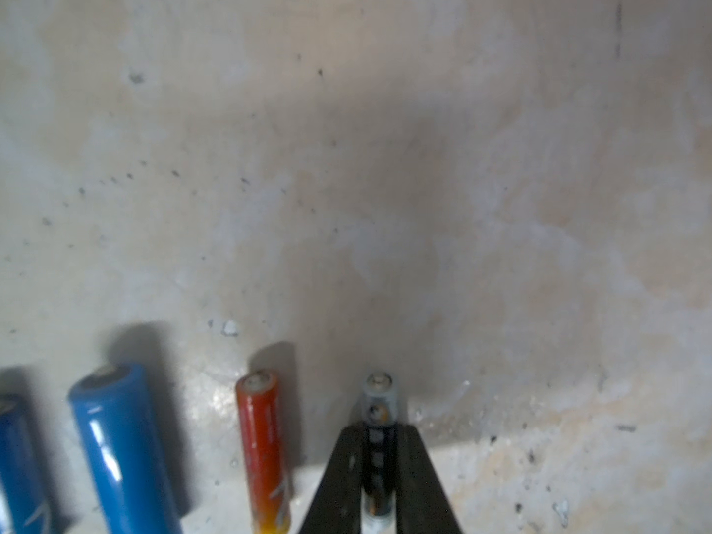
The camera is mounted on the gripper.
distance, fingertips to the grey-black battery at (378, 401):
0.018 m
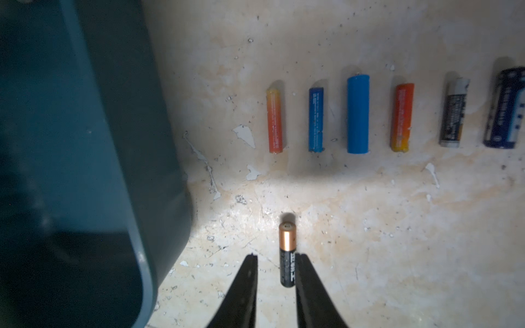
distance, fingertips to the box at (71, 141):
0.183 m
